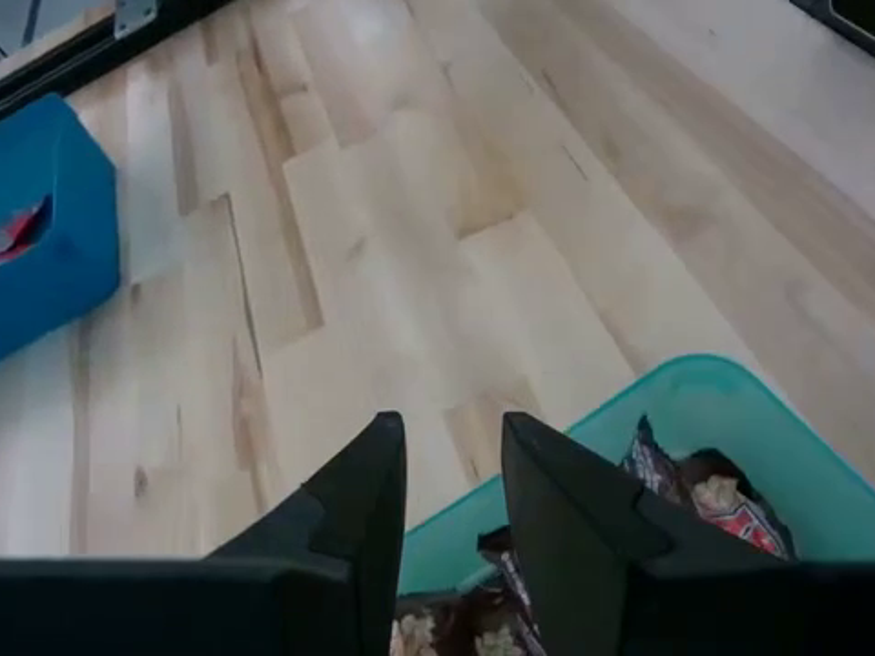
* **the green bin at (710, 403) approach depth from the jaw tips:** 0.08 metres
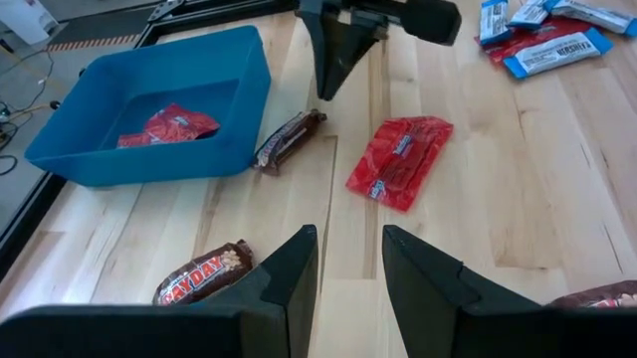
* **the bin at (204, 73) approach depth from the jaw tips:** 0.38 metres
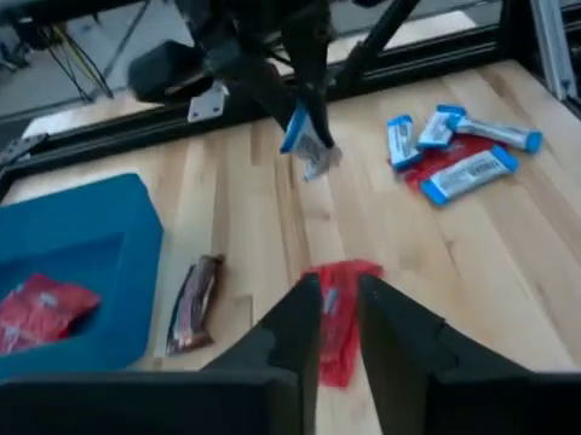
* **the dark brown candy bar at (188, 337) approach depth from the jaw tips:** 0.17 metres
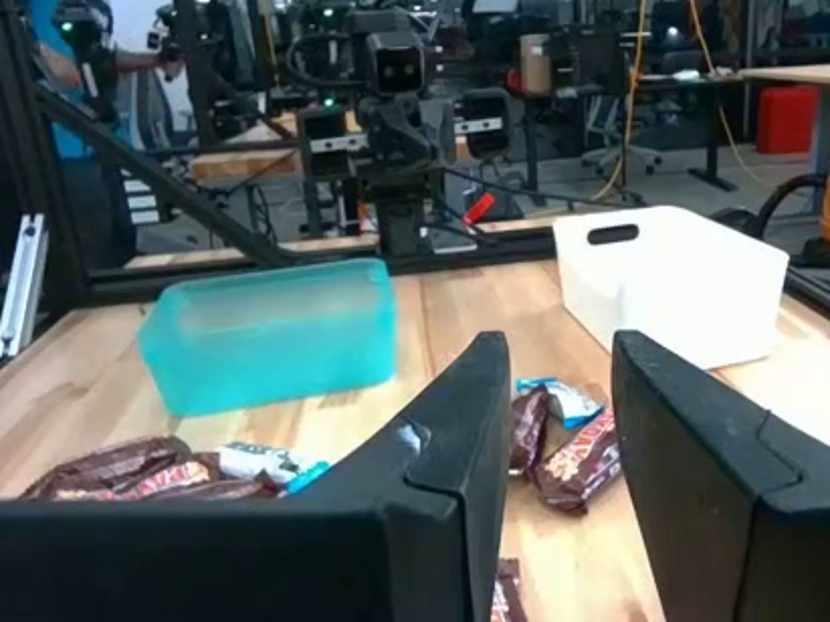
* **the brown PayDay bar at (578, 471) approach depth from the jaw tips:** 0.21 metres
